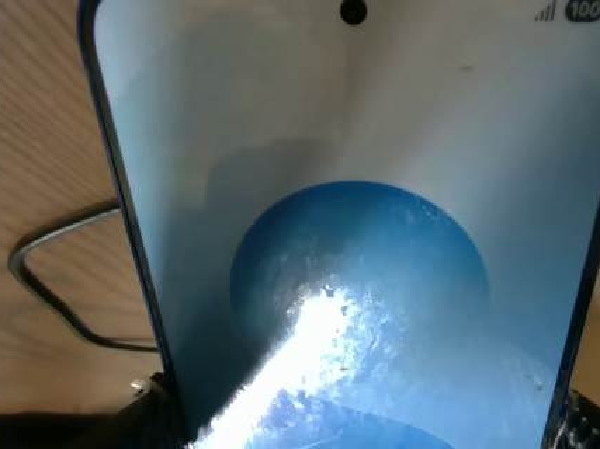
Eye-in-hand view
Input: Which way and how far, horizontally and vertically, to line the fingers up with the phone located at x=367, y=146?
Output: 0.1 cm right, 5.7 cm up
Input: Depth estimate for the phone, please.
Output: around 6.7 cm
